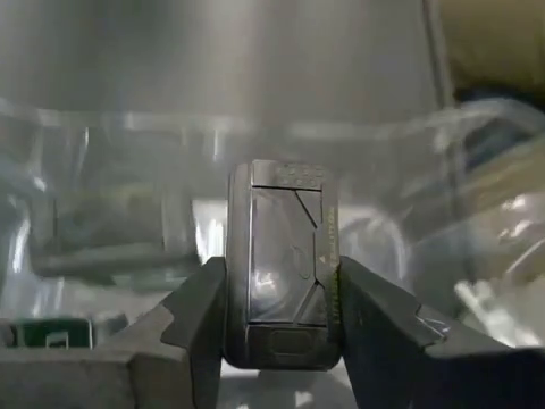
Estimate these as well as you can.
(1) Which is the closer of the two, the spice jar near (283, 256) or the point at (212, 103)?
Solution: That's the spice jar near (283, 256).
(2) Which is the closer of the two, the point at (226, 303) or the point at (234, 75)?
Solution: That's the point at (226, 303).
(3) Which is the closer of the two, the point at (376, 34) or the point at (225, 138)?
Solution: That's the point at (225, 138).
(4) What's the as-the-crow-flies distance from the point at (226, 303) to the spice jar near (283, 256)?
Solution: Estimated: 18 mm.
